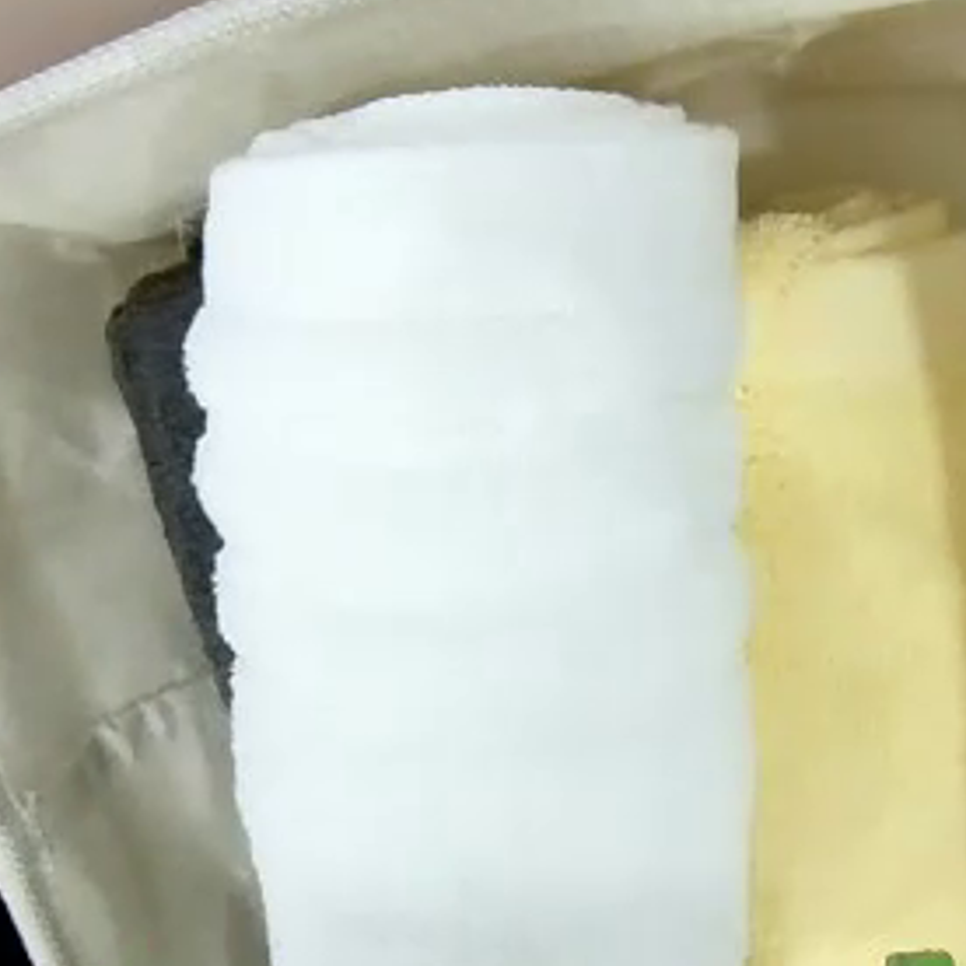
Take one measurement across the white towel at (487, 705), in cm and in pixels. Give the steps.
Physical span ≈ 6.7 cm
Edges: (237, 712), (748, 699)
Span in the image = √((748 - 237)² + (712 - 699)²) = 511 px
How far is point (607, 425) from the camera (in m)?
0.148
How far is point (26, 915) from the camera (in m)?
0.256
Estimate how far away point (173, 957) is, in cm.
29.7
